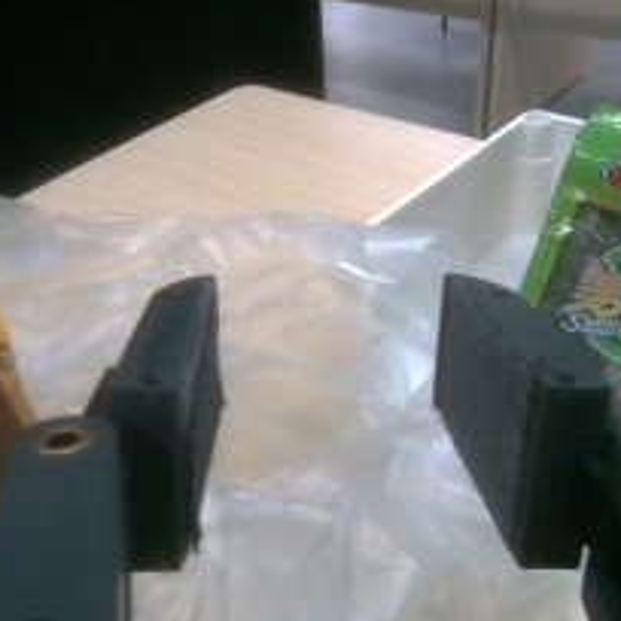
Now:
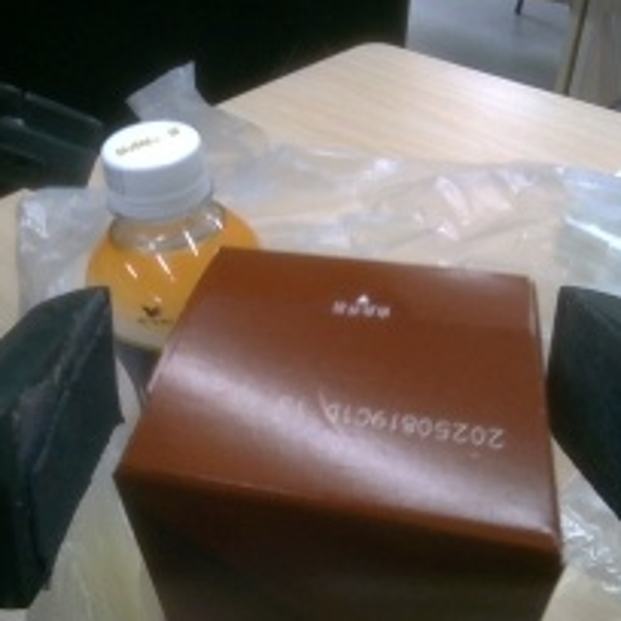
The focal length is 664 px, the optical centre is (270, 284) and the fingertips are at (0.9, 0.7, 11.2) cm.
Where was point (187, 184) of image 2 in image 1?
out of view
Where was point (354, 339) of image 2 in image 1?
out of view
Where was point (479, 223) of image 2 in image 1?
[241, 272]
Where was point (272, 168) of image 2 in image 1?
[50, 239]
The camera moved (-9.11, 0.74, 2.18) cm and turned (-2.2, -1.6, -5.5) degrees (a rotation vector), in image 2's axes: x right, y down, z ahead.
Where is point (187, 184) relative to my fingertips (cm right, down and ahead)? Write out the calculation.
Same point in image 1: out of view, so can't triangulate
Estimated depth ≈ 19.1 cm
Right of the camera = (x - centre x) × depth / focal length = (187 - 270) × 19.1 / 664 = -2.4 cm
Down from the camera = (y - centre y) × depth / focal length = (184 - 284) × 19.1 / 664 = -2.9 cm
From the fingertips = (right, down, depth) - fingertips = (-2.4, -2.9, 19.1) - (0.9, 0.7, 11.2) = (-3.3, -3.6, 7.9) cm
Between the fingers? no
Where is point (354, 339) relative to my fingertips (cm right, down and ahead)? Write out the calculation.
Same point in image 1: out of view, so can't triangulate
Estimated depth ≈ 7.5 cm
Right of the camera = (x - centre x) × depth / focal length = (354 - 270) × 7.5 / 664 = 0.9 cm
Down from the camera = (y - centre y) × depth / focal length = (339 - 284) × 7.5 / 664 = 0.6 cm
From the fingertips = (right, down, depth) - fingertips = (0.9, 0.6, 7.5) - (0.9, 0.7, 11.2) = (0.0, -0.1, -3.7) cm
Between the fingers? maybe
